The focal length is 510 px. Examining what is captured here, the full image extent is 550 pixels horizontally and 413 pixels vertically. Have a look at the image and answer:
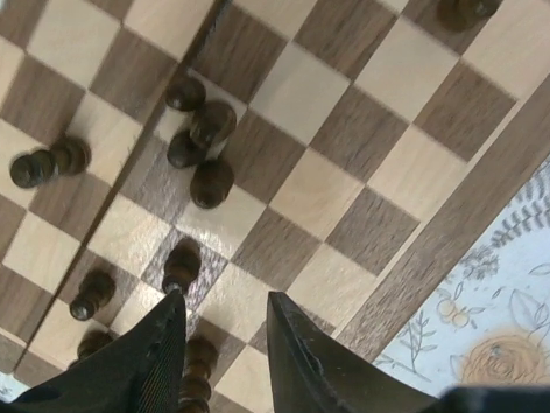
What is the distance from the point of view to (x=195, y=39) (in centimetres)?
20.4

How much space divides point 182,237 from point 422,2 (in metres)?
0.136

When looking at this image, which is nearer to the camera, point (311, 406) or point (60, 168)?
point (311, 406)

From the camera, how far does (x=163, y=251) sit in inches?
8.85

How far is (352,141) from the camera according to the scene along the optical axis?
21.6 centimetres

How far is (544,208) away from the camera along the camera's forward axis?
9.89 inches

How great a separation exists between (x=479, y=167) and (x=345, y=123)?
0.060 metres

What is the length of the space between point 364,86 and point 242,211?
0.072 m

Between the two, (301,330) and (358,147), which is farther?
(358,147)

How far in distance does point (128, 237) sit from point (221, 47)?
0.091 meters

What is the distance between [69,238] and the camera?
0.730ft

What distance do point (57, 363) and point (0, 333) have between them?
32 millimetres

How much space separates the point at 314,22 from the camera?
0.204 meters

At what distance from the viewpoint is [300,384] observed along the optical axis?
80mm

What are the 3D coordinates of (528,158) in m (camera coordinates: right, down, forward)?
(0.104, -0.020, 0.220)

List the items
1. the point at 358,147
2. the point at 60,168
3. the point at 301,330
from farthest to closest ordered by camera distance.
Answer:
the point at 358,147, the point at 60,168, the point at 301,330

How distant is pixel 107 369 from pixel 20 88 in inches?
6.60

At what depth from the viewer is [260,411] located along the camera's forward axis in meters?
0.247

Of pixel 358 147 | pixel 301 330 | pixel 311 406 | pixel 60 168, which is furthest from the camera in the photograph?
pixel 358 147

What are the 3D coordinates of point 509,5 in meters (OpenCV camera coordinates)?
(0.089, -0.076, 0.206)

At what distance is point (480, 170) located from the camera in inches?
8.69

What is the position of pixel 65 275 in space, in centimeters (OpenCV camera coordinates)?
(-9.8, 3.2, 22.7)

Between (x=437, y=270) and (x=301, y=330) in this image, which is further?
(x=437, y=270)
